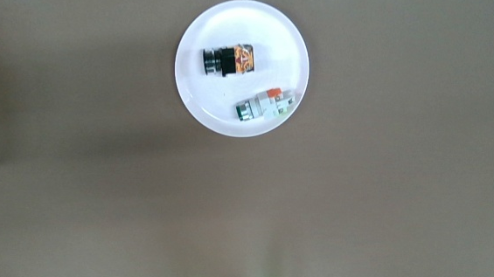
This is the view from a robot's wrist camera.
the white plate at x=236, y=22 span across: 18.3cm
